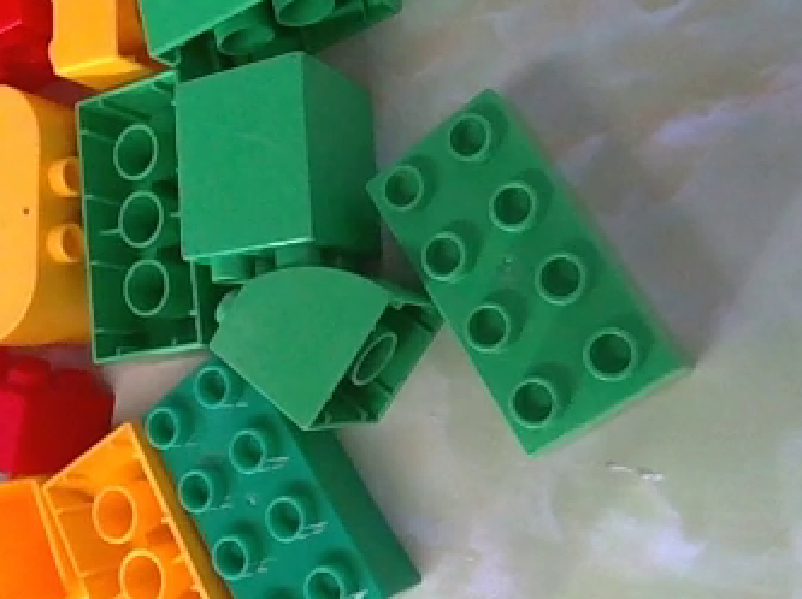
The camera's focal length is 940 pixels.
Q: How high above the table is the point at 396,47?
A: Its height is 0 mm.
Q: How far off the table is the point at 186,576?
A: Its height is 17 mm.
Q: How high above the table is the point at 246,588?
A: It's 19 mm up.
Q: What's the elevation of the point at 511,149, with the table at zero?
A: Its height is 20 mm.
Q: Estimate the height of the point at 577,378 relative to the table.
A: It's 20 mm up.
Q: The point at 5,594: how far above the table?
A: It's 34 mm up.
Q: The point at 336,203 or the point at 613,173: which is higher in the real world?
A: It's the point at 336,203.
